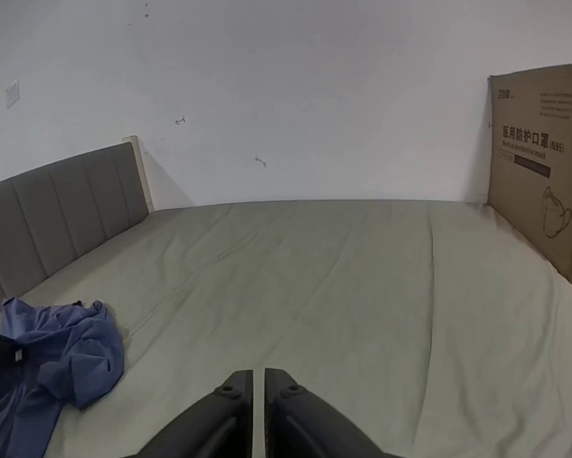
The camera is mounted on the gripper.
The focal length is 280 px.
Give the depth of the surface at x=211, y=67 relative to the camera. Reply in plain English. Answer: 1.01 m.
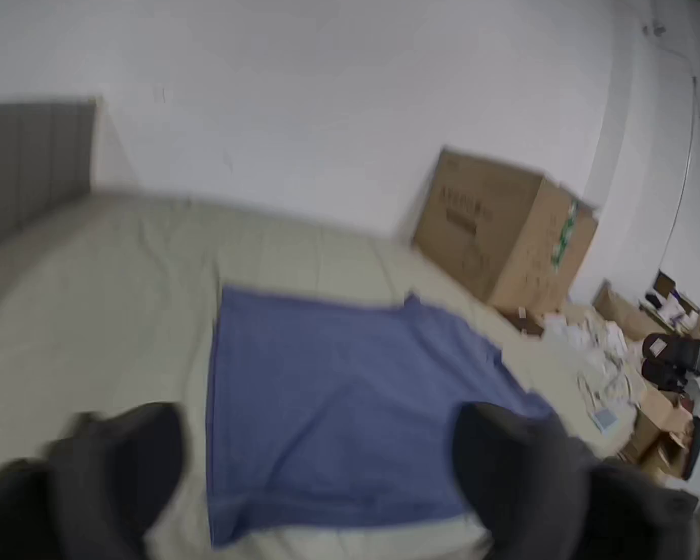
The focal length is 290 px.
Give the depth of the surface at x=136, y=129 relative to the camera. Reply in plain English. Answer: 0.82 m.
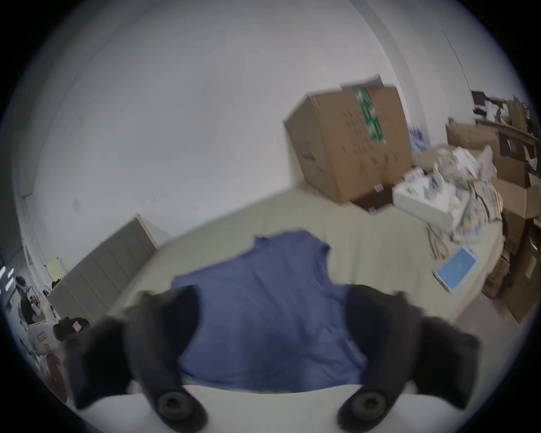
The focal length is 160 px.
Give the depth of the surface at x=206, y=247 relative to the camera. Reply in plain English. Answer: 0.84 m.
